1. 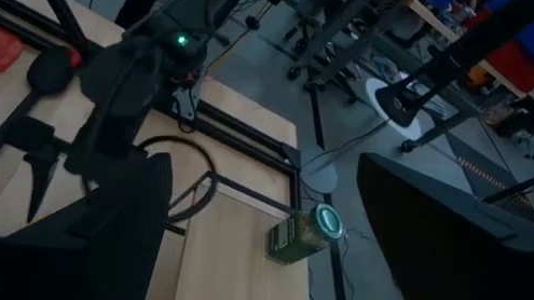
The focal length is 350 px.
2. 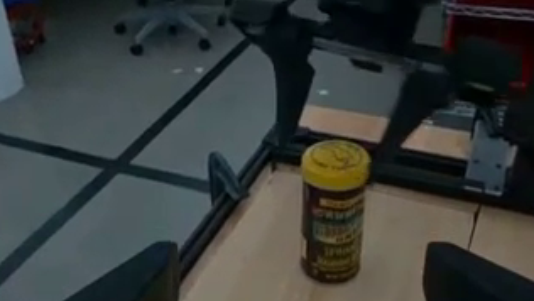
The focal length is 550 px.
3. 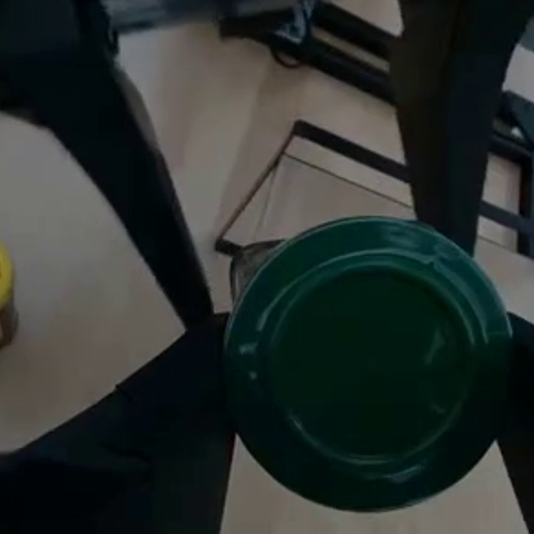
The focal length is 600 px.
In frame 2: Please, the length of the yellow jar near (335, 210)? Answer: About 11.4 cm, I think.
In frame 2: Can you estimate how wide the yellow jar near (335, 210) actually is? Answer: Just about 4.6 cm.
